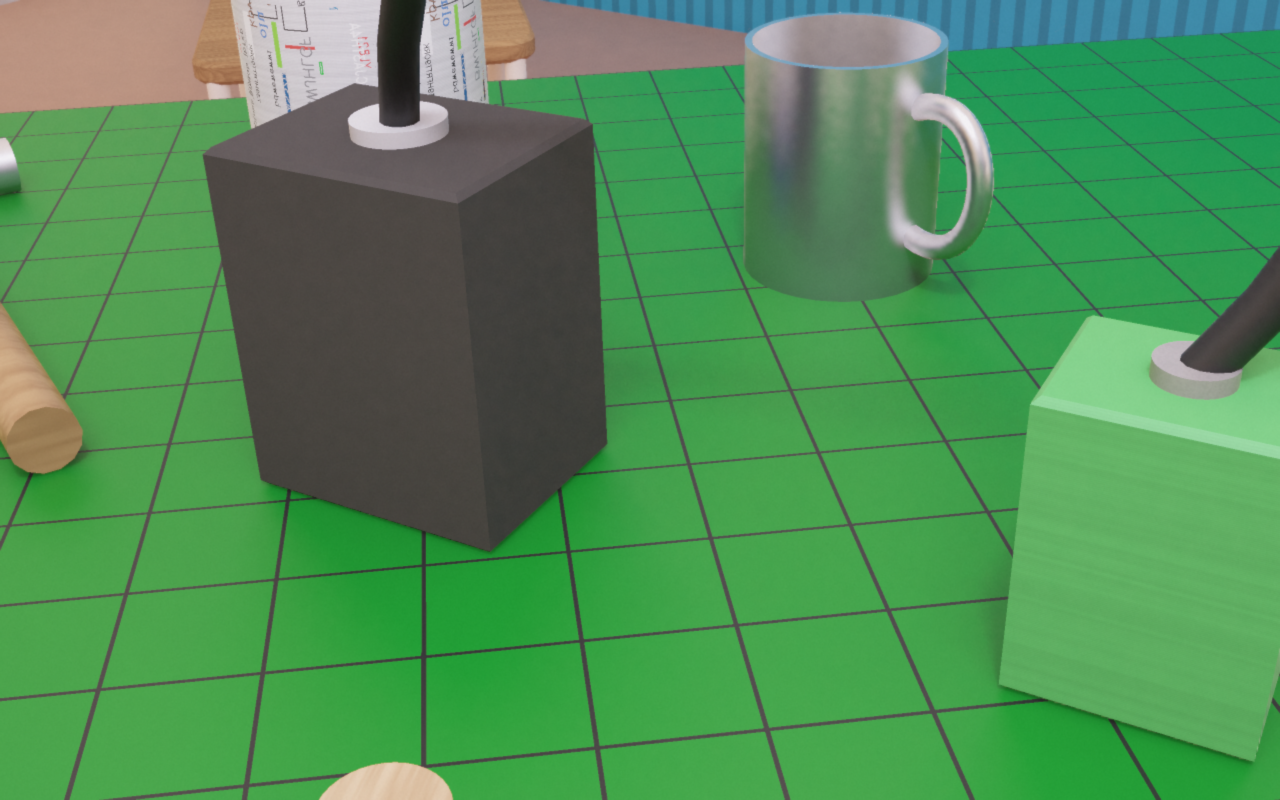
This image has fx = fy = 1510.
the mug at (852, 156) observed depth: 58.7 cm
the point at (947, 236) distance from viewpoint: 59.4 cm
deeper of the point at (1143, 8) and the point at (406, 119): the point at (1143, 8)
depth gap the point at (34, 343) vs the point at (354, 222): 17.4 cm
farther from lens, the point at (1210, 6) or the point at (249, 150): the point at (1210, 6)
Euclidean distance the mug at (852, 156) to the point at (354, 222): 23.0 cm
